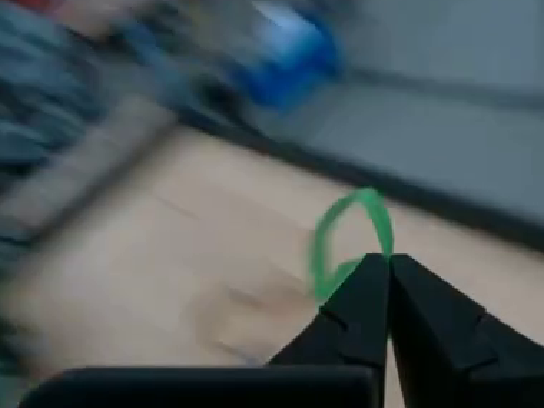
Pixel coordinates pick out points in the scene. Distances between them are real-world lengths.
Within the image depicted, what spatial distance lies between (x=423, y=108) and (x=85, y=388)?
1.650 meters

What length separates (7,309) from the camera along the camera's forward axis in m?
0.578

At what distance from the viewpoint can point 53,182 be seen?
2.365 feet

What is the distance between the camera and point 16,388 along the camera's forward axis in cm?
46.8

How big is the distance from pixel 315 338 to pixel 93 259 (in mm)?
548

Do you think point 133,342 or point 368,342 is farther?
point 133,342

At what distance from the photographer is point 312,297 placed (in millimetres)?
389

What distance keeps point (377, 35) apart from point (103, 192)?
1758 millimetres

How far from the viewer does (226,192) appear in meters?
0.542

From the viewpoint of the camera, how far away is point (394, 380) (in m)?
0.312

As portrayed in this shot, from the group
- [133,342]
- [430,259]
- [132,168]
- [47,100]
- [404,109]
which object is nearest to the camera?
[430,259]

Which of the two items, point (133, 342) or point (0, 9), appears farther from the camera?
point (0, 9)

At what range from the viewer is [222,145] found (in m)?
0.613

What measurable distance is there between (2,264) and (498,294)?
0.600m

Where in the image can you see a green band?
[350, 236]

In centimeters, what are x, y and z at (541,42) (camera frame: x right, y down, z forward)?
(97.4, -58.7, 154.1)

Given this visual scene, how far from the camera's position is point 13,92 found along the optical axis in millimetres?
2035

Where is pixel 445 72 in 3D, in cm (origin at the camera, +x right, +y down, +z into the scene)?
(64.2, -48.7, 163.2)
